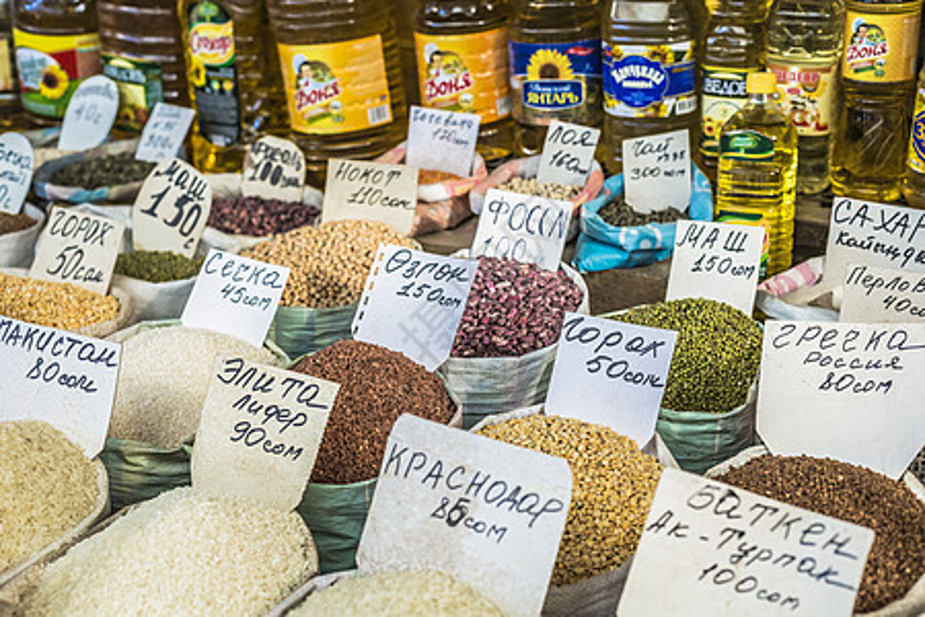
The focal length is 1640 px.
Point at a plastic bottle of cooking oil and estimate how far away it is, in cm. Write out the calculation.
Pixel: (759, 171)
Edge pixels: (753, 73), (767, 274)
Span in the image = √((767 − 753)² + (274 − 73)²) = 201 px
Real span ≈ 24.3 cm
Depth = focal length × real span / span in the image = 1640 × 24.3 / 201 = 198.3 cm
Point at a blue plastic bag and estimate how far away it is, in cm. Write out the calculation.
Pixel: (634, 237)
Edge pixels: (572, 262), (712, 198)
Span in the image = √((712 − 572)² + (262 − 198)²) = 154 px
Real span ≈ 19.4 cm
Depth = focal length × real span / span in the image = 1640 × 19.4 / 154 = 206.6 cm
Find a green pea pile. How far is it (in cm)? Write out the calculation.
Pixel: (706, 352)
Edge pixels: (667, 303), (743, 404)
Span in the image = √((743 − 667)² + (404 − 303)²) = 126 px
Real span ≈ 13.2 cm
Depth = focal length × real span / span in the image = 1640 × 13.2 / 126 = 171.8 cm
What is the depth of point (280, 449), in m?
1.531
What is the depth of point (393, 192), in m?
2.154
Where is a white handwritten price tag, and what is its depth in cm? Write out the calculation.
Pixel: (260, 432)
Edge pixels: (227, 494), (292, 373)
Span in the image = √((292 − 227)² + (494 − 373)²) = 137 px
Real span ≈ 13.0 cm
Depth = focal length × real span / span in the image = 1640 × 13.0 / 137 = 155.6 cm
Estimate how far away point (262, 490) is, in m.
1.531
